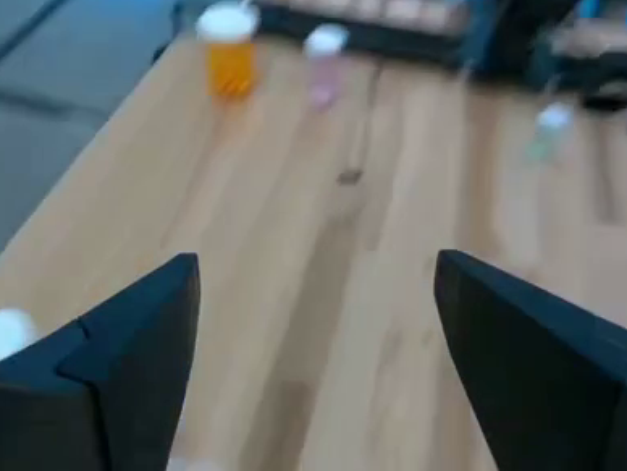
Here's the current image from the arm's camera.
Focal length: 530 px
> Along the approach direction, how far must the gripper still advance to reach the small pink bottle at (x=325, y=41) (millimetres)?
326 mm
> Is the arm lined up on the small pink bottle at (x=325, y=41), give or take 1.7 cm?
no
